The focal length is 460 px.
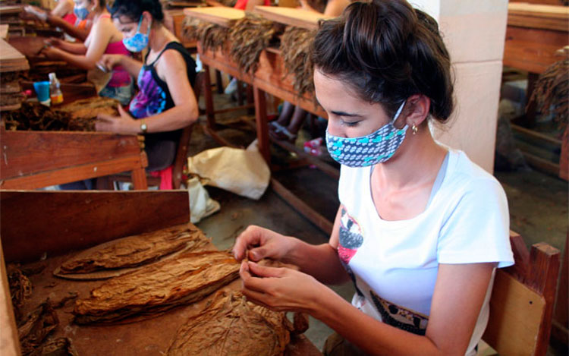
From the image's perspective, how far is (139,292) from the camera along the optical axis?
1299 millimetres

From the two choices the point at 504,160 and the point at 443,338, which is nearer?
the point at 443,338

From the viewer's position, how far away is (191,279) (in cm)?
135

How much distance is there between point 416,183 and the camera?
1337mm

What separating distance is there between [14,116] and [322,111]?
1751 millimetres

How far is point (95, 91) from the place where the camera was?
12.2 ft

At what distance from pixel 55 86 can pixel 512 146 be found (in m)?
4.08

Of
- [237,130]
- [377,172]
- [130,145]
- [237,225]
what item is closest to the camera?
[377,172]

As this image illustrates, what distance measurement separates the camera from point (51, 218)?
1506 millimetres

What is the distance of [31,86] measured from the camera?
3.58m

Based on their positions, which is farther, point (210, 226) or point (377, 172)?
point (210, 226)

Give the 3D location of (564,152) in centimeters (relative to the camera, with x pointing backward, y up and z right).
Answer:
(-212, 12, 128)

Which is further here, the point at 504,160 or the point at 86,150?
the point at 504,160

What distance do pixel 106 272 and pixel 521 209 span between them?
341cm

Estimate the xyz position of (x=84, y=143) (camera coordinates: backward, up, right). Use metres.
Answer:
(-2.37, 0.17, -1.02)

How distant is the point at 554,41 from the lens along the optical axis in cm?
345

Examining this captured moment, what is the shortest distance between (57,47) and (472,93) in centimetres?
429

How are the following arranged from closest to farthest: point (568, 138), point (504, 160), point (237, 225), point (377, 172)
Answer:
point (377, 172)
point (568, 138)
point (237, 225)
point (504, 160)

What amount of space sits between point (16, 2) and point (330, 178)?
4.96 metres

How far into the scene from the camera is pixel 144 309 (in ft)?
4.11

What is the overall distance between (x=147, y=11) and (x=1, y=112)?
1.17 metres

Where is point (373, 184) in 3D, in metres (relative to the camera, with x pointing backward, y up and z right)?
(-1.50, -0.02, 0.29)

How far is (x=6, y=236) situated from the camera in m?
1.46
